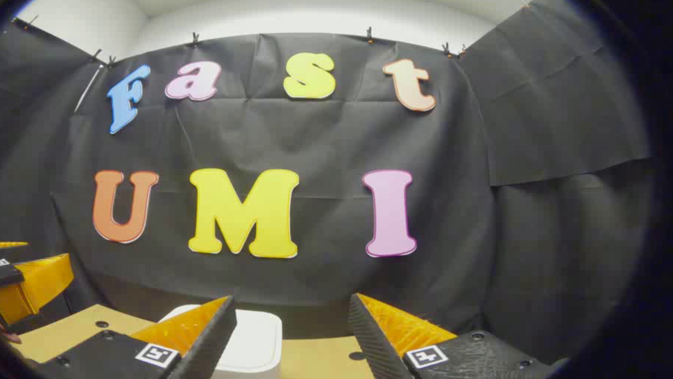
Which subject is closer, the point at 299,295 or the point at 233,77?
the point at 299,295

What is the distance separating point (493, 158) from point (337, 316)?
0.869 meters

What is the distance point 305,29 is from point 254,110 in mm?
597

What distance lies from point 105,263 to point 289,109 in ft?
3.154

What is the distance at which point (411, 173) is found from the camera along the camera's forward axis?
773 mm

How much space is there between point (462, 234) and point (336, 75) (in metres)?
0.824

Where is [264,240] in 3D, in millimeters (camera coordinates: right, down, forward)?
(-215, 175, 680)

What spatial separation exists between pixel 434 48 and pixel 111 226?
5.633 feet

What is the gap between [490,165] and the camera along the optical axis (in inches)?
31.17

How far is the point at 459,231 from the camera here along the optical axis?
2.494 feet

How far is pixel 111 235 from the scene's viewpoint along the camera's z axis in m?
0.538

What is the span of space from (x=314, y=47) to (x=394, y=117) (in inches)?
19.52

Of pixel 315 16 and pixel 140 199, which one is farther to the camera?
pixel 315 16

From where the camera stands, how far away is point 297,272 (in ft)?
2.224

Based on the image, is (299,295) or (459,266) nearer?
(299,295)

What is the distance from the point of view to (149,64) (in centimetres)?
69.8

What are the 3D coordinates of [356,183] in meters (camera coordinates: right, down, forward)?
(0.065, -0.022, 0.761)

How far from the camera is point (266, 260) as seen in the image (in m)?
0.670

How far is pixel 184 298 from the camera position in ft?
1.893

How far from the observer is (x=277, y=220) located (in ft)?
2.291

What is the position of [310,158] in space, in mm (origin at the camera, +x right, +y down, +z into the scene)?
(-83, -113, 764)
